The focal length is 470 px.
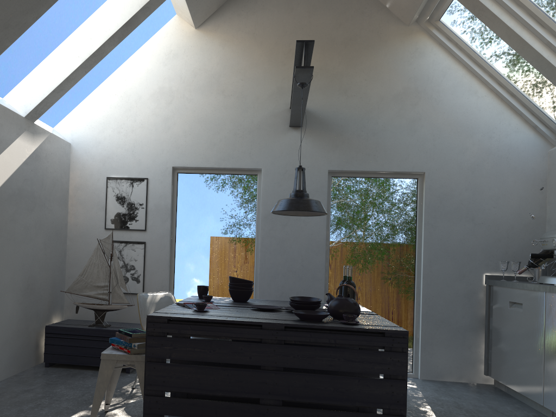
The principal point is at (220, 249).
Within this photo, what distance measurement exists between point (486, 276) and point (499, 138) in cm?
141

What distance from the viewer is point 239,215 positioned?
5201 mm

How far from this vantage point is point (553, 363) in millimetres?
3626

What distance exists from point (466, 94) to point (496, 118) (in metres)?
0.38

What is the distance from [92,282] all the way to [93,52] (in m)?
2.18

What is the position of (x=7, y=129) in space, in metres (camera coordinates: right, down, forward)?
(-1.82, -1.03, 4.10)

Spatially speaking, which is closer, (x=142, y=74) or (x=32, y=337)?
(x=32, y=337)

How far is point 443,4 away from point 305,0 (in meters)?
1.37

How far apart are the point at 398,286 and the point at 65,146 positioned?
3.87 metres

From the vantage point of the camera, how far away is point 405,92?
4.93m

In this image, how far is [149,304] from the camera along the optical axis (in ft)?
13.7

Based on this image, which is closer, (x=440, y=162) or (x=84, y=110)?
(x=440, y=162)

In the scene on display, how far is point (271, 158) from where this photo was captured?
5.08 metres

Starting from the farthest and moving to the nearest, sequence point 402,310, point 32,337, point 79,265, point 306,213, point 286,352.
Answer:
1. point 79,265
2. point 402,310
3. point 32,337
4. point 306,213
5. point 286,352

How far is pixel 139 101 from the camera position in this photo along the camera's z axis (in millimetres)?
5265

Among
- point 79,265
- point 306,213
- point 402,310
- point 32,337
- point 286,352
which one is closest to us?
point 286,352

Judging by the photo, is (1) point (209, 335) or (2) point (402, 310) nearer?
(1) point (209, 335)

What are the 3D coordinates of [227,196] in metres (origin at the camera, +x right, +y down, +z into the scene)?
(0.10, -0.57, 5.22)

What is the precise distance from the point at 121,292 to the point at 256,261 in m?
1.47

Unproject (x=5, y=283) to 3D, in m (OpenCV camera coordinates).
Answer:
(-1.87, 0.30, 4.13)

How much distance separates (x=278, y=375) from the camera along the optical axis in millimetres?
2724

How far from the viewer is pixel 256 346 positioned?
274 cm

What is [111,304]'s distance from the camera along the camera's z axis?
190 inches
